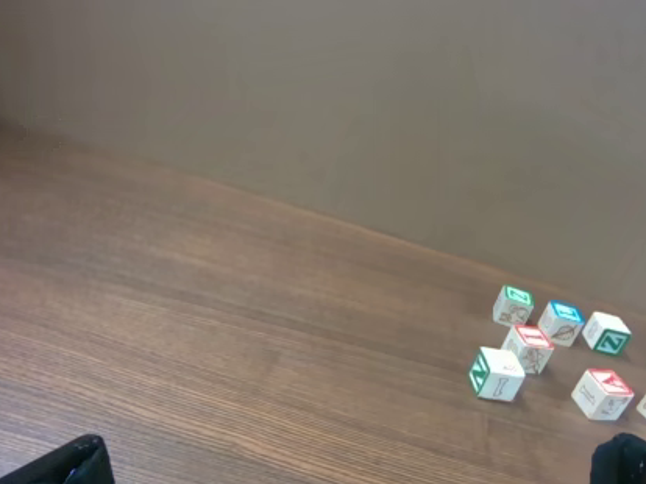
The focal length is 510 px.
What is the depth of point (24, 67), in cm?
60.6
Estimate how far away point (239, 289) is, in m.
0.441
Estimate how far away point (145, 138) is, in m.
0.624
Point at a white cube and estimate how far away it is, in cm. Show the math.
Pixel: (601, 395)
Edges: (583, 412), (619, 377)
Apparent span = sqrt((619 - 583)^2 + (412 - 377)^2) = 50 px
True span ≈ 4.2 cm
Distance from the camera = focal length * true span / apparent span = 510 * 4.2 / 50 = 42.8 cm
